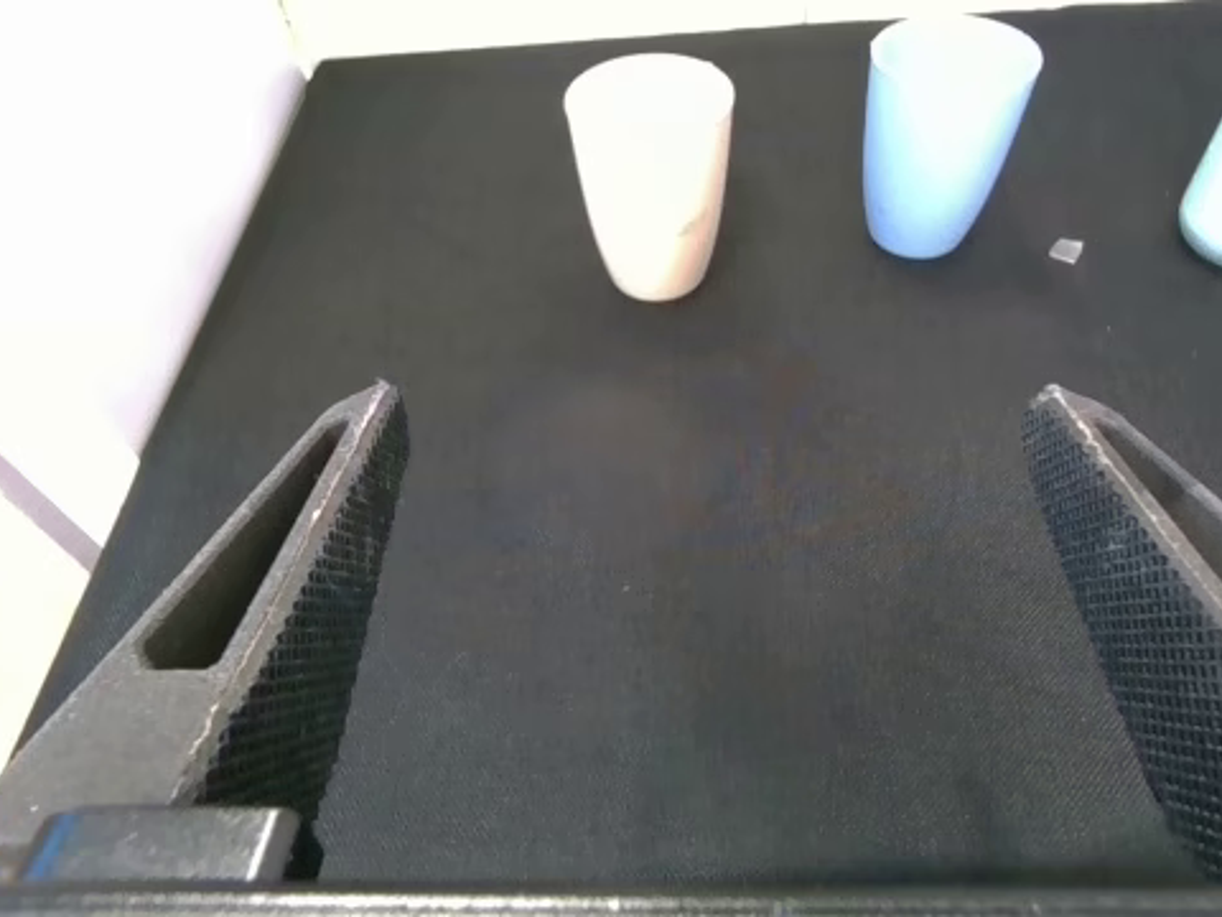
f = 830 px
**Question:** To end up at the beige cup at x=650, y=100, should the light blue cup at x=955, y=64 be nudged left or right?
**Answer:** left

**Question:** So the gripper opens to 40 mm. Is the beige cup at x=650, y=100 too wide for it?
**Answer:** yes

